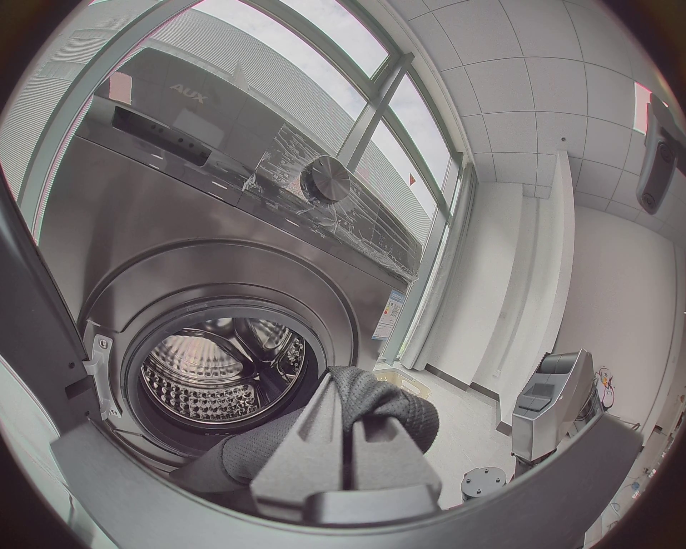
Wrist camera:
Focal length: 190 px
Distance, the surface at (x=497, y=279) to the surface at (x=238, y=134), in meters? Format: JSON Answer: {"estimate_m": 2.7}
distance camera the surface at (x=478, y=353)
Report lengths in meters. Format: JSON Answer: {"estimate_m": 1.8}
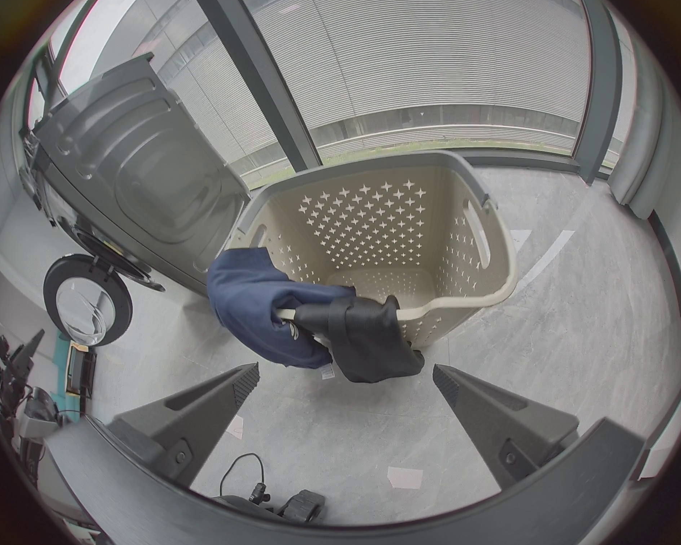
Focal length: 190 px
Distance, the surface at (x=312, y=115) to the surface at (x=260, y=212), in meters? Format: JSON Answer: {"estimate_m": 0.7}
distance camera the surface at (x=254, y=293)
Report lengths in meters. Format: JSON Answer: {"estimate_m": 0.2}
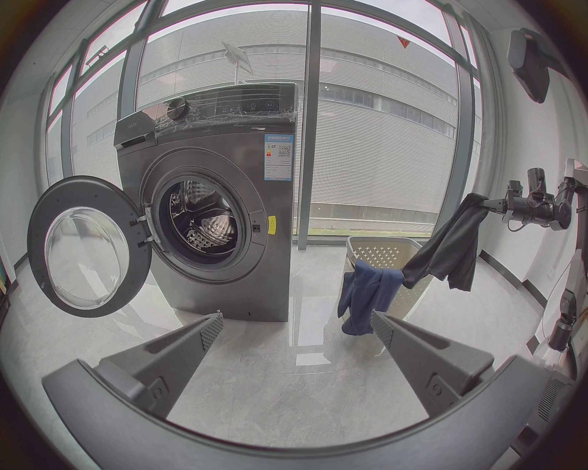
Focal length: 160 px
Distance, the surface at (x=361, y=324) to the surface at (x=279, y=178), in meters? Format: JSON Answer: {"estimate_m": 0.6}
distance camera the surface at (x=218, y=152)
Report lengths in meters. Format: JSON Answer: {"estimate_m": 0.3}
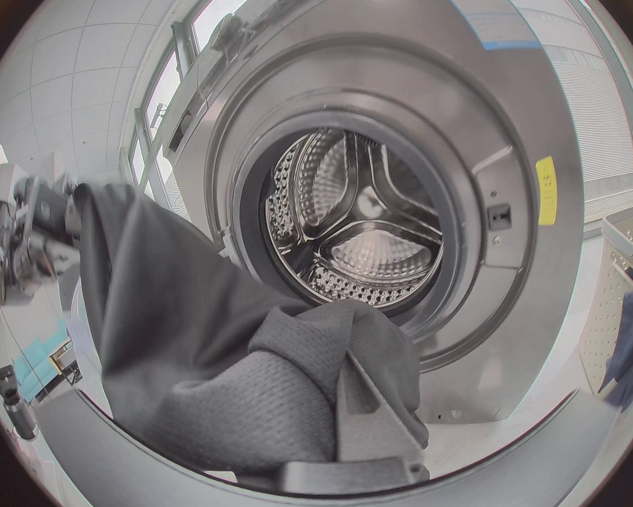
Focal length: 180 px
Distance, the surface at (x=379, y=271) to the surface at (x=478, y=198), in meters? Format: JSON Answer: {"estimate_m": 0.4}
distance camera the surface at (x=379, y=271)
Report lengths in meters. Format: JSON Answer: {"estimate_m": 0.5}
